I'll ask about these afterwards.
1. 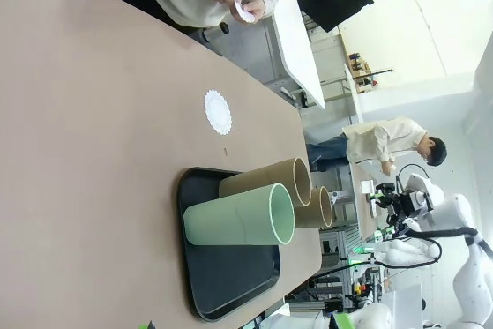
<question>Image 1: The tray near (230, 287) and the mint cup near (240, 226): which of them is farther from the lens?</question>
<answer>The tray</answer>
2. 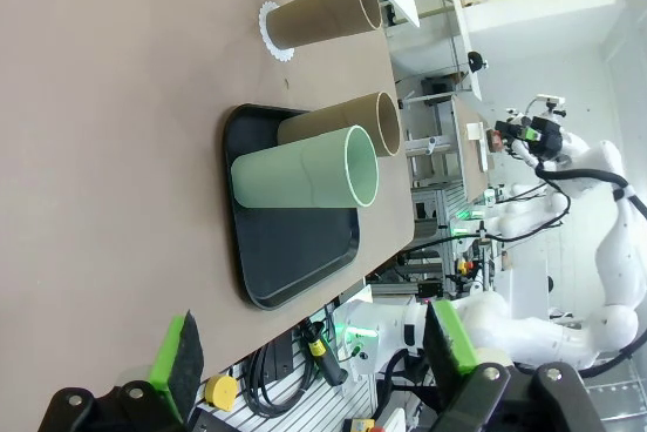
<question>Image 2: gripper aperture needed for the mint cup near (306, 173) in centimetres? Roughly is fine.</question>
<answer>~7 cm</answer>
